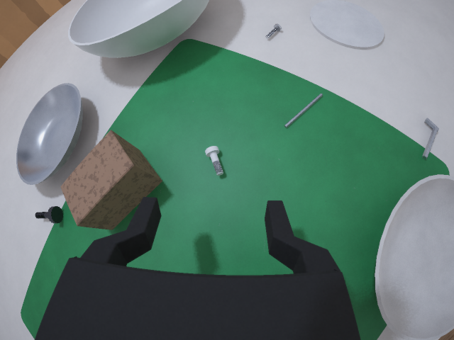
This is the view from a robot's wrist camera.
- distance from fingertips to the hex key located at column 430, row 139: 209 mm
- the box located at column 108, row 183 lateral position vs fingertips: 78 mm to the left
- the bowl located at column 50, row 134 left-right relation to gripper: left
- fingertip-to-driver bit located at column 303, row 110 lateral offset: 74 mm to the right
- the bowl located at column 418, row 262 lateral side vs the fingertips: right
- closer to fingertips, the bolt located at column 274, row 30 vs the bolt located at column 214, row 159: the bolt located at column 214, row 159
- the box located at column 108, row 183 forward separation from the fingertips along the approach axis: 23 mm
